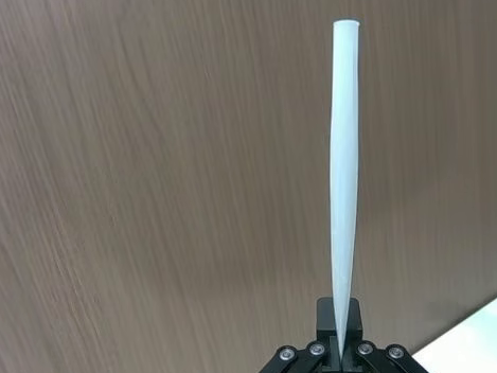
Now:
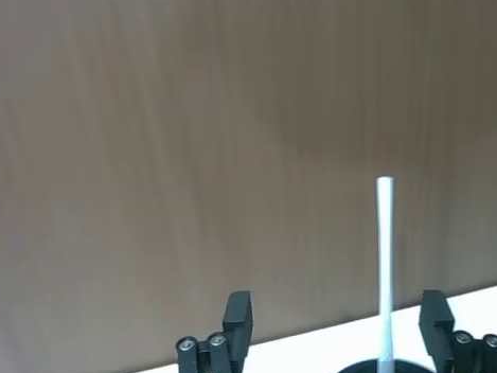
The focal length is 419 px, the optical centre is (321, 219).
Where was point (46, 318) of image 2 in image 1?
out of view
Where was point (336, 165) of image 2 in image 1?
[220, 298]
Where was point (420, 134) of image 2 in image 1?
[298, 245]
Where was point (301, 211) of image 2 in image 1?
[191, 354]
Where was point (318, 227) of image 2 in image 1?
[213, 365]
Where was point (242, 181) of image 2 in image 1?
[116, 343]
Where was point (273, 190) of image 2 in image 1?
[156, 342]
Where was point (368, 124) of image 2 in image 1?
[245, 249]
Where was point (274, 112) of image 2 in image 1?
[142, 262]
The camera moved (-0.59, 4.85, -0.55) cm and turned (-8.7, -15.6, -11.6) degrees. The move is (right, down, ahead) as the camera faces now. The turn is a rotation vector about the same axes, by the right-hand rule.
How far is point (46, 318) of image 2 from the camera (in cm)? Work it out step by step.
Match in image 1: out of view, so can't triangulate
Estimated depth ≈ 33.2 cm
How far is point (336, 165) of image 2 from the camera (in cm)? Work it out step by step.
Match in image 1: (220, 298)
Lens distortion: small
Corrected for the turn = (220, 298) rotated by (8.7, 15.6, 11.6) degrees = (329, 223)
Shift in y = 223 - 165 = 58 px
Pixels from centre = 223 - 219 = 4 px
Depth = (focal length · move down - pixels from centre · move ahead) / shift = (419 · 4.85 - 4 · (-0.55)) / 58 = (2032.15 - (-2.2)) / 58 = 2034.35 / 58 = 35.1 cm
